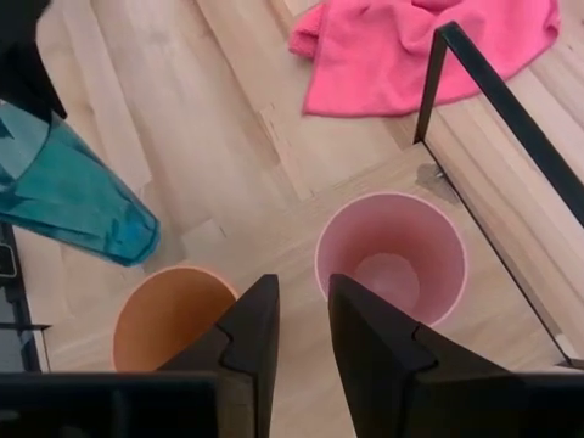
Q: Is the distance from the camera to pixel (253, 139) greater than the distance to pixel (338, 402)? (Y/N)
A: Y.
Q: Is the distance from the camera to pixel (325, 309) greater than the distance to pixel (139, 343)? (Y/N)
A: Y.
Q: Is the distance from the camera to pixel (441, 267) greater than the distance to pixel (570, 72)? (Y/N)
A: N.
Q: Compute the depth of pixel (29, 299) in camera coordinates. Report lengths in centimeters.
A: 43.6 cm.
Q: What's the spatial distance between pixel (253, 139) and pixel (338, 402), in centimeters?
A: 27.7 cm.
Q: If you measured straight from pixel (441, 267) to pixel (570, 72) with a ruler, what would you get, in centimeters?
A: 27.7 cm.
